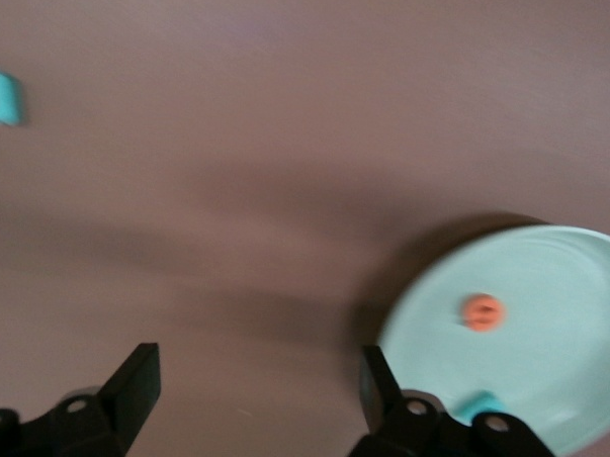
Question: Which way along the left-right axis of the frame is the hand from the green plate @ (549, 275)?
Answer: left

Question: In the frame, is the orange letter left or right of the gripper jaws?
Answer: right

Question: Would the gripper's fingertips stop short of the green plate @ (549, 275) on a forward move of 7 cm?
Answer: Yes.

